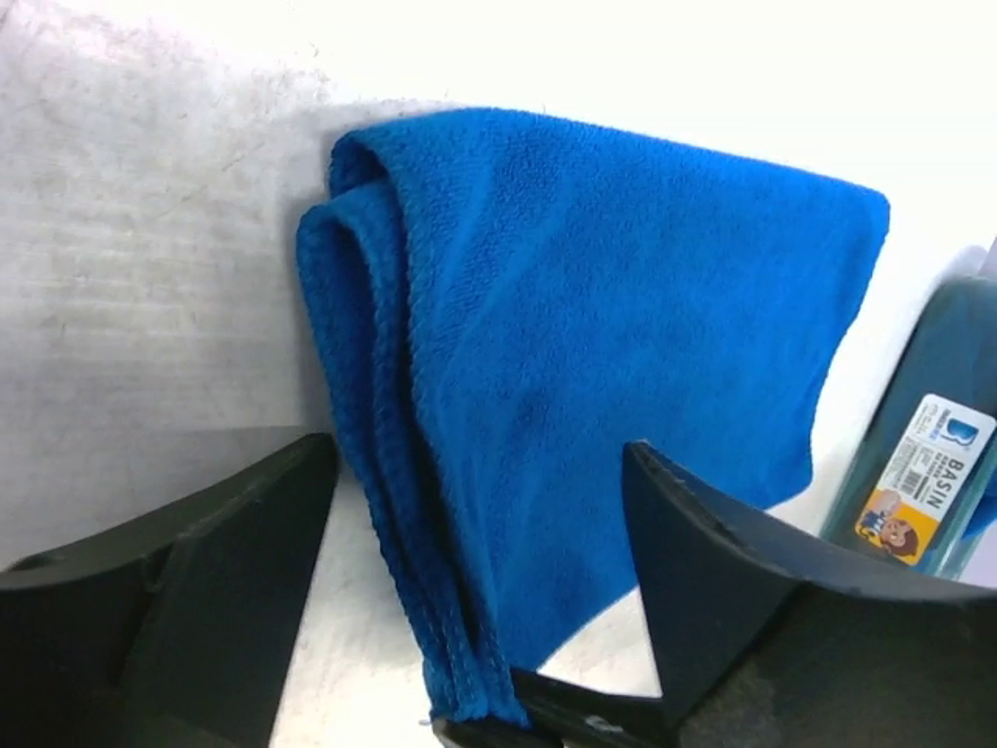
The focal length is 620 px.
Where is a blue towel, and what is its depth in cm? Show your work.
Position in the image: (541, 292)
Opposite edges: (486, 714), (614, 131)
Size in pixels = sqrt((614 - 486)^2 + (714 - 131)^2) = 597 px
Actual size: about 15.0 cm
Depth = focal length * actual size / size in pixels = 620 * 15.0 / 597 = 15.6 cm
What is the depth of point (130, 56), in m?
0.098
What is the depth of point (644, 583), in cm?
12.6
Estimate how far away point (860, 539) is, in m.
0.490
